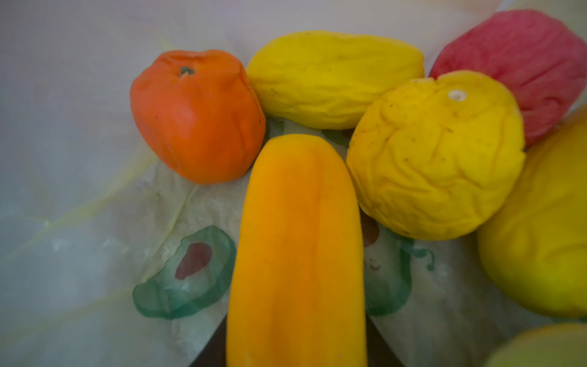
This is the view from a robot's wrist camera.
**Question:** Guess how far the orange-red fruit at pixel (196,117) is from the lens.
[A] 5.3cm
[B] 9.9cm
[C] 1.5cm
[D] 2.8cm
**Answer:** B

**Question:** Is the long orange-yellow fruit at pixel (295,238) more than 4cm from where the picture was taken?
[A] Yes
[B] No
**Answer:** A

**Question:** Which of the spot at (127,280) and the spot at (522,193) is at the front, depth-wise?
[A] the spot at (522,193)
[B] the spot at (127,280)
**Answer:** A

**Question:** How far back from the lens is the spot at (267,169)?
[A] 4.2cm
[B] 8.4cm
**Answer:** B

**Question:** Which is the more faraway one, the spot at (64,11) or the spot at (215,107)?
[A] the spot at (215,107)
[B] the spot at (64,11)
**Answer:** B

**Question:** How far into the scene is the spot at (162,89), counting from the camera?
[A] 5.5cm
[B] 3.0cm
[C] 18.5cm
[D] 10.0cm
**Answer:** D

